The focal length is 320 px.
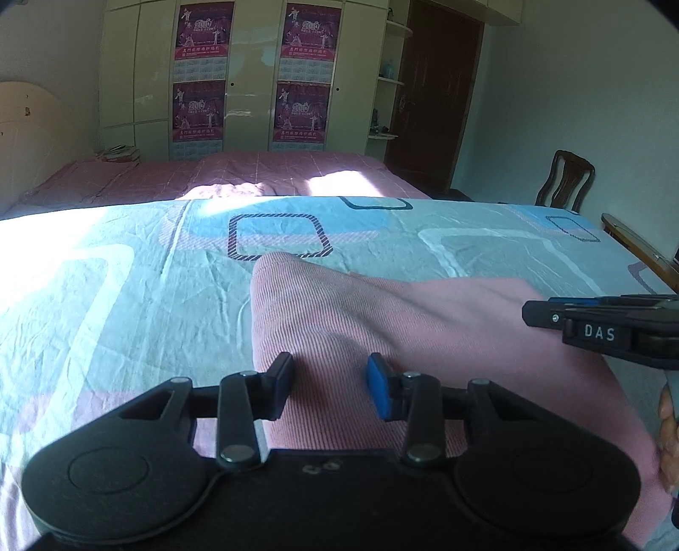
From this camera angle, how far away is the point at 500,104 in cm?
240.0

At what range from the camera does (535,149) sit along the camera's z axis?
2.096m

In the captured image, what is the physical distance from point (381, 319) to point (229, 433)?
0.454 ft

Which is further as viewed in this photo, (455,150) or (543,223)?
(455,150)

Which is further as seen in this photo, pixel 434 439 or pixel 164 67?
pixel 164 67

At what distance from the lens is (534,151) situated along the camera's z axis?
6.933 feet

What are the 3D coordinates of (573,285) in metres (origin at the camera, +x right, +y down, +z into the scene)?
(0.320, -0.004, 0.330)

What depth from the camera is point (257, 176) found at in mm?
1261

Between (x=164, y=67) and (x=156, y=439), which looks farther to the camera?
(x=164, y=67)

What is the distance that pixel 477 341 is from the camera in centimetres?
18.7

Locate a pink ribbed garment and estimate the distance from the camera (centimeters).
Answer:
[425, 331], 19.0 centimeters

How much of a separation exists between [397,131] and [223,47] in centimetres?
179.1

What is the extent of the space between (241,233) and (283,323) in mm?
190

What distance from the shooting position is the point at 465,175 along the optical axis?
311.3 cm

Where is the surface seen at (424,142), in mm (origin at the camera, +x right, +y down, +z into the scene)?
(930, -1480, 2882)

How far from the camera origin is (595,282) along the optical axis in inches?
13.41

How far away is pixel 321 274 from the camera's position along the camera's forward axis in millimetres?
223

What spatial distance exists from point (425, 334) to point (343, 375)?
0.220ft

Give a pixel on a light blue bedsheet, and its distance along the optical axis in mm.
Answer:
[127,276], 253 mm
